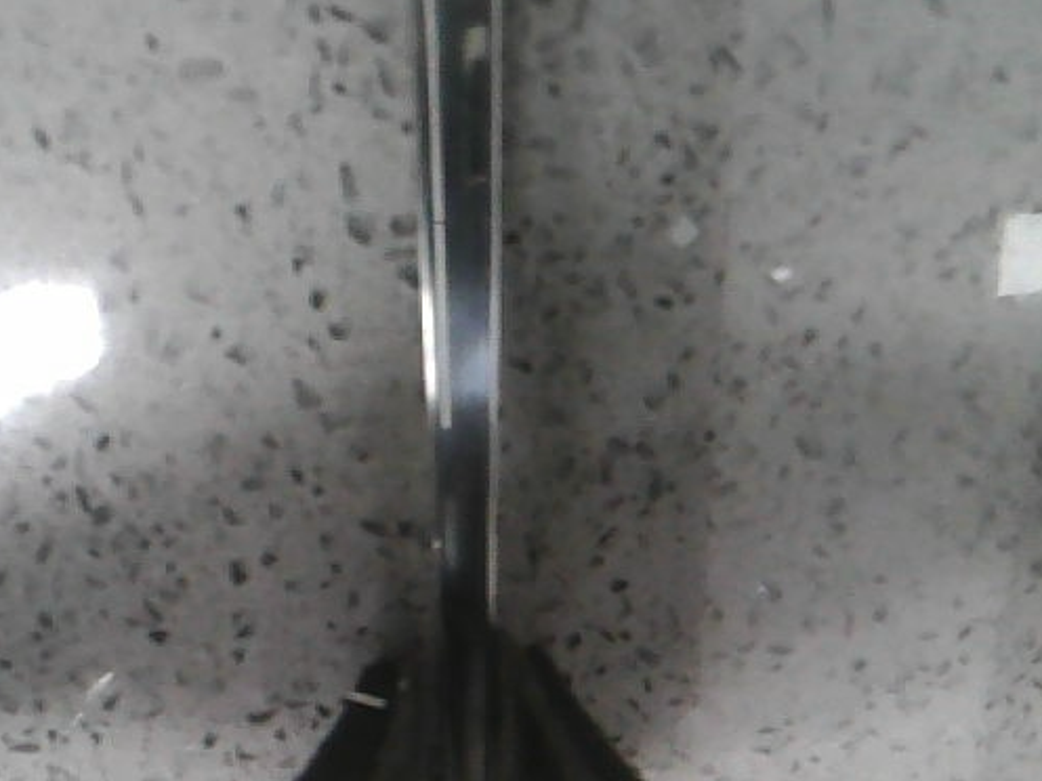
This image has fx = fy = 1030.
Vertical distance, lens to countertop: 4.2 in
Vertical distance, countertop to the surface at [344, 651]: 0.0 in
